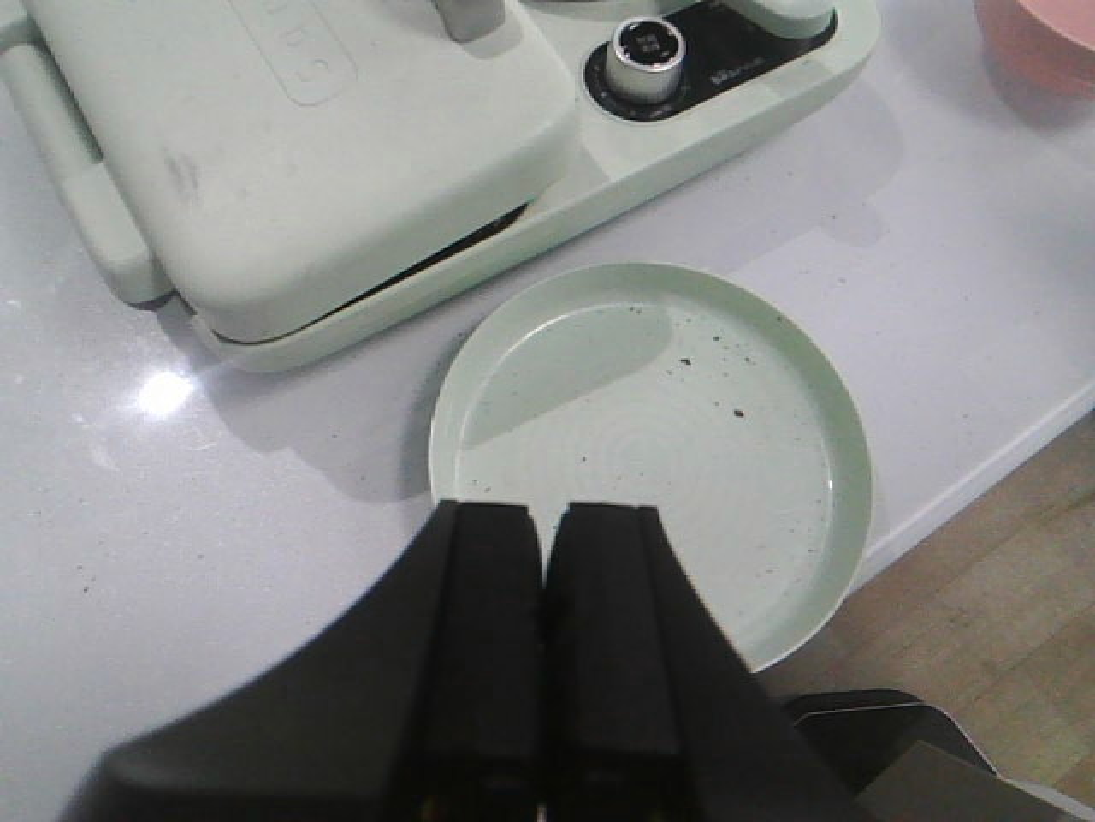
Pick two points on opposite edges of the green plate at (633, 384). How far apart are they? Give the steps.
Real size ≈ 18.3 cm
Opposite edges: (475, 333), (863, 540)
Apparent size = sqrt((863 - 475)^2 + (540 - 333)^2) = 440 px
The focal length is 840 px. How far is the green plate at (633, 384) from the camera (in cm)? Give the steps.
Distance from the camera = focal length * real size / apparent size = 840 * 18.3 / 440 = 34.9 cm
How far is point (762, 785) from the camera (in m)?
0.07
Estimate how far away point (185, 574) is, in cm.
33.8
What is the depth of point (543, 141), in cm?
31.2
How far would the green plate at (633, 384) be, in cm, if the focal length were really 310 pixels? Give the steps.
Distance from the camera = focal length * real size / apparent size = 310 * 18.3 / 440 = 12.9 cm
